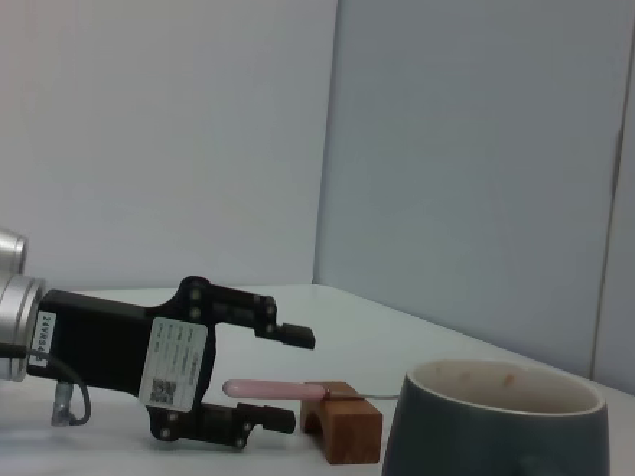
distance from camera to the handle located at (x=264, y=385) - 48.6 cm
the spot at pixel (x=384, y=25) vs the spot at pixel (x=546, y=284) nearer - the spot at pixel (x=546, y=284)
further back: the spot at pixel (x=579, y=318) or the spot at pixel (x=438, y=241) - the spot at pixel (x=438, y=241)
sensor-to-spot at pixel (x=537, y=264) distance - 76.2 cm
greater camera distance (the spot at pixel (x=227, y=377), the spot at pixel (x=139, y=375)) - the spot at pixel (x=227, y=377)
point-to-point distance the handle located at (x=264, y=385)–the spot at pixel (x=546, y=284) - 35.4 cm
